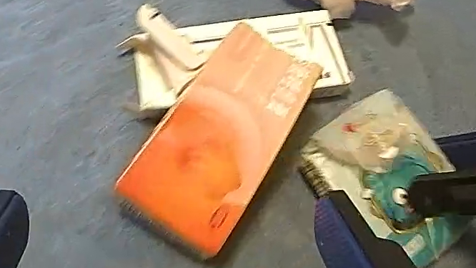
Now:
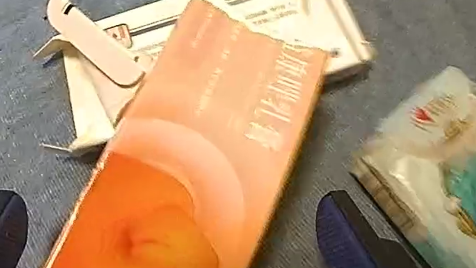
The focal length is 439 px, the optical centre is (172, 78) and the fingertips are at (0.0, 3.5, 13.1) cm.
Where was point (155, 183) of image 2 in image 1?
[207, 126]
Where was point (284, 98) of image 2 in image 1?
[291, 89]
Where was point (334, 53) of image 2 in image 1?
[327, 75]
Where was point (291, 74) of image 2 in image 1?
[298, 75]
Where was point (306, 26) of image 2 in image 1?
[310, 54]
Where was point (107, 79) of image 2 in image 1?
[176, 65]
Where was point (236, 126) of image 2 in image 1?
[260, 100]
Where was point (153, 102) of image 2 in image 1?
[210, 78]
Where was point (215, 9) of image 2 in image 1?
[253, 31]
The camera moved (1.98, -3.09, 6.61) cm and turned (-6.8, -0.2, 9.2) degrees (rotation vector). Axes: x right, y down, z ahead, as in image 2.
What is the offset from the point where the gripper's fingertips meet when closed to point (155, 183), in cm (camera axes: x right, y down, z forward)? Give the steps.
Match in image 1: (207, 126)
Lens distortion: small
Without the rotation = (207, 126) rotated by (6.8, 0.2, -9.2) degrees = (211, 68)
Shift in y = 68 − 183 = -115 px
Pixels from centre = 68 − 78 = -10 px
Depth = (focal length × move down − pixels from centre × move ahead) / shift = (439 × (-3.09) − (-10) × 6.61) / (-115) = (-1356.51 − (-66.1)) / (-115) = -1290.41 / (-115) = 11.2 cm
Right of the camera = (x − centre x) × depth / focal length = (155 − 172) × 11.2 / 439 = -0.4 cm
Down from the camera = (y − centre y) × depth / focal length = (183 − 78) × 11.2 / 439 = 2.7 cm
From the fingertips = (right, down, depth) − fingertips = (-0.4, 2.7, 11.2) − (0.0, 3.5, 13.1) = (-0.4, -0.8, -1.9) cm
Would the fingertips close on that exact spot? maybe
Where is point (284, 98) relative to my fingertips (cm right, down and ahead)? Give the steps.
Match in image 1: (291, 89)
Lens distortion: small
Without the rotation = (291, 89) rotated by (6.8, 0.2, -9.2) degrees = (289, 17)
Shift in y = 17 − 98 = -81 px
Pixels from centre = 17 − 78 = -61 px
Depth = (focal length × move down − pixels from centre × move ahead) / shift = (439 × (-3.09) − (-61) × 6.61) / (-81) = (-1356.51 − (-403.21)) / (-81) = -953.3 / (-81) = 11.8 cm
Right of the camera = (x − centre x) × depth / focal length = (284 − 172) × 11.8 / 439 = 3.0 cm
Down from the camera = (y − centre y) × depth / focal length = (98 − 78) × 11.8 / 439 = 0.5 cm
From the fingertips = (right, down, depth) − fingertips = (3.0, 0.5, 11.8) − (0.0, 3.5, 13.1) = (3.0, -3.0, -1.3) cm
Would the fingertips close on that exact spot? no
